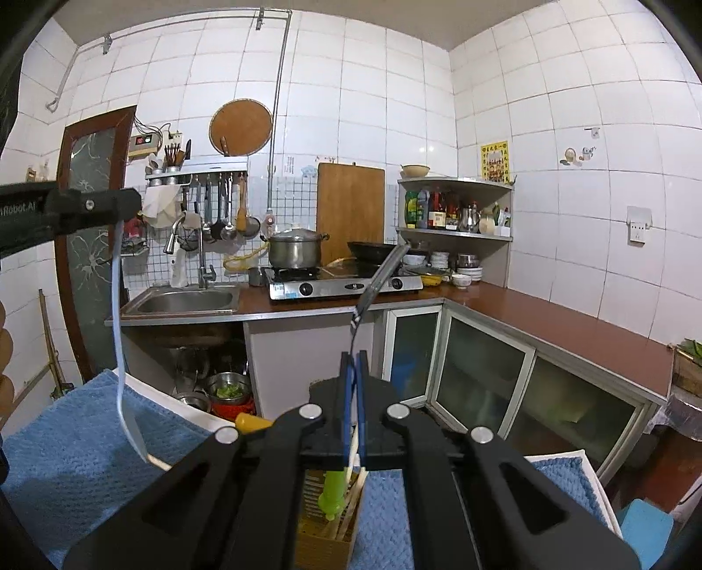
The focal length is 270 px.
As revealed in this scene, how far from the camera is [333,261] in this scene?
5.209 ft

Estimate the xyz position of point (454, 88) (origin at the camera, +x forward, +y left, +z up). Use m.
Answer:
(1.633, -0.837, 1.625)

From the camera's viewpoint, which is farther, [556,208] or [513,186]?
[513,186]

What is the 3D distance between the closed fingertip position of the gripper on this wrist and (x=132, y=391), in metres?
0.58

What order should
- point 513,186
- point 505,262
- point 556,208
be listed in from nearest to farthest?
point 556,208 < point 513,186 < point 505,262

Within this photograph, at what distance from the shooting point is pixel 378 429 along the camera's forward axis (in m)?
0.07

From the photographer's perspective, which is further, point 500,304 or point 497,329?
point 500,304

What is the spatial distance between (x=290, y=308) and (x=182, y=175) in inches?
37.20

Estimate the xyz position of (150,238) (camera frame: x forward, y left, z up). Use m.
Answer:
(1.203, 1.144, 0.283)

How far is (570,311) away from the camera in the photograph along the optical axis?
1024 millimetres

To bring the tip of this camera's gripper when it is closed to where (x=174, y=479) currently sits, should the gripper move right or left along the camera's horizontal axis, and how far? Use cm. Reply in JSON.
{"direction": "left", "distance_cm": 4.5}

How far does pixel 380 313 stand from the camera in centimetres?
118.8

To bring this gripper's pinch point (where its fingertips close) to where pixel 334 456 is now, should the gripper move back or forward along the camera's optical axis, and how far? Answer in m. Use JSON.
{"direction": "back", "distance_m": 0.065}

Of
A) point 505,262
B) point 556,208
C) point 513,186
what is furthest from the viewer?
point 505,262

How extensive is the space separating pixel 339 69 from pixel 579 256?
180.6 cm

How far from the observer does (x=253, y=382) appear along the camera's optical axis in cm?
101.9

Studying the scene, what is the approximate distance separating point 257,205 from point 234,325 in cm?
69.9

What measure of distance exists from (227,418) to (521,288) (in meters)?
1.74

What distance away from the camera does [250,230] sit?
53.78 inches

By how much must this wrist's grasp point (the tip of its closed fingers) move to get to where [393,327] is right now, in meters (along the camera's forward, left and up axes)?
(1.059, -0.184, -0.139)

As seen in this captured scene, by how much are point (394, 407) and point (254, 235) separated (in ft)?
4.85

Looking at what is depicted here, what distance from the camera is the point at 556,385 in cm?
69.8

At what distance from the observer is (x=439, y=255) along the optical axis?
1687mm

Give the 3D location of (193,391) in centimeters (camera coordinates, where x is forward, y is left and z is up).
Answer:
(115.1, 82.1, -53.5)

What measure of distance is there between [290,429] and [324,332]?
1088mm

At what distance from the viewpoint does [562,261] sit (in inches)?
43.73

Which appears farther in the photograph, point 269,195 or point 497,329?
point 269,195
